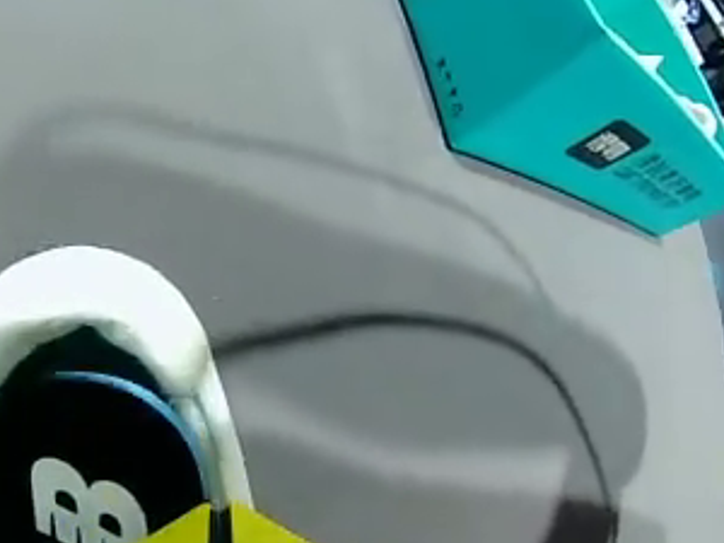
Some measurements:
Out of point (462, 218) and point (495, 505), which one is the farther away?
A. point (462, 218)
B. point (495, 505)
A

Determine whether point (85, 56) is positioned at a distance of less than 40 cm from the camera.
A. No
B. Yes
B

Find out if point (546, 377) is farther than 80 cm from the camera
A. Yes
B. No
B

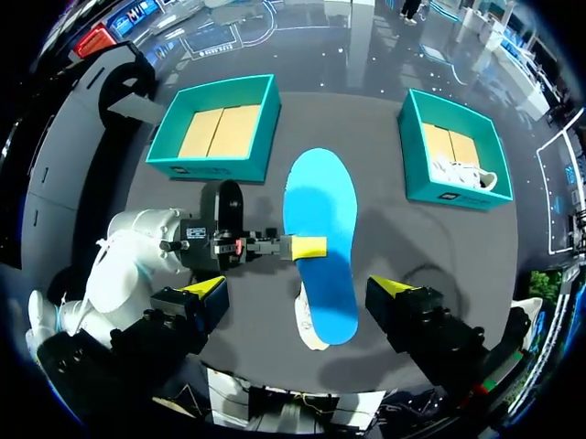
Out of point (257, 134) and point (303, 225), which one is the farther away?
A. point (303, 225)
B. point (257, 134)
B

Determine whether point (351, 99) is positioned at a distance of less than 30 cm from the camera.
A. No
B. Yes
A

Find out if point (321, 176) is farther than 10 cm from the camera
A. No
B. Yes
B

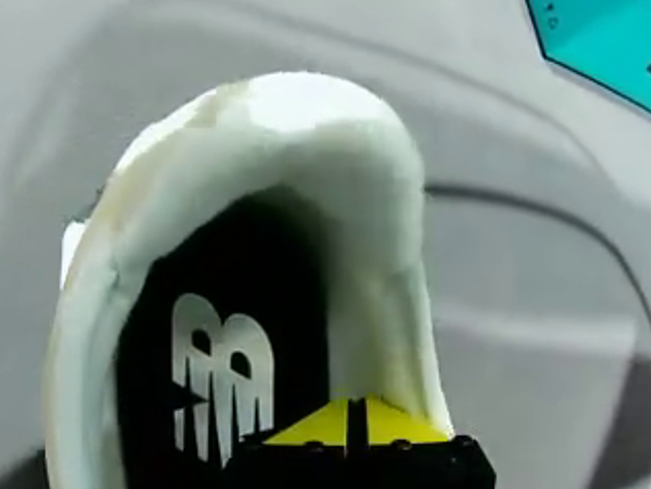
Out of point (46, 479) and point (485, 23), which one is the farther away?
A. point (46, 479)
B. point (485, 23)
B

Determine whether point (466, 430) is positioned at a distance of less than 50 cm from the camera.
A. Yes
B. No
A

Find out if point (598, 110) is farther than 40 cm from the camera
A. No
B. Yes
A

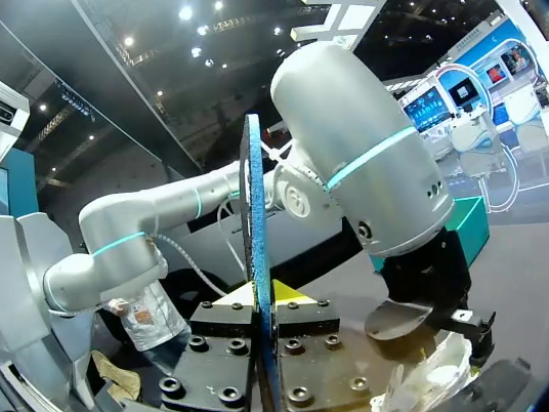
Out of point (126, 338) and point (384, 358), which one is the farther away?
A. point (384, 358)
B. point (126, 338)
B

Determine whether point (413, 106) is positioned at a distance of less than 1200 cm from the camera.
A. No
B. Yes
B

Find out if point (165, 300) is farther than 62 cm from the camera
A. No
B. Yes
B

